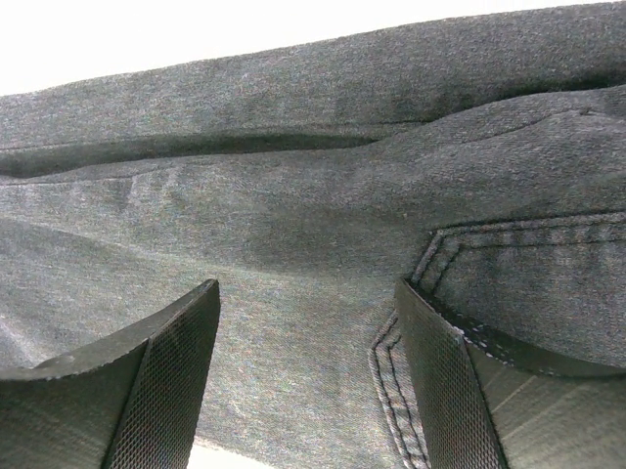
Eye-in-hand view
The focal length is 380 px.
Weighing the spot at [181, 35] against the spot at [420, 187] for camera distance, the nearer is the spot at [420, 187].
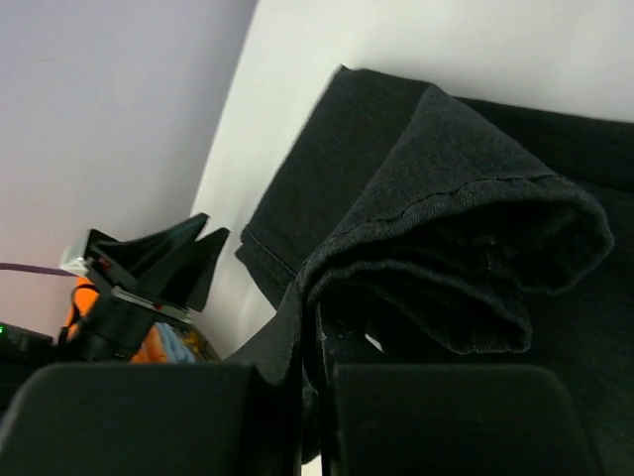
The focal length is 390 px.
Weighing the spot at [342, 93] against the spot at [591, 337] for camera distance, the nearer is the spot at [591, 337].
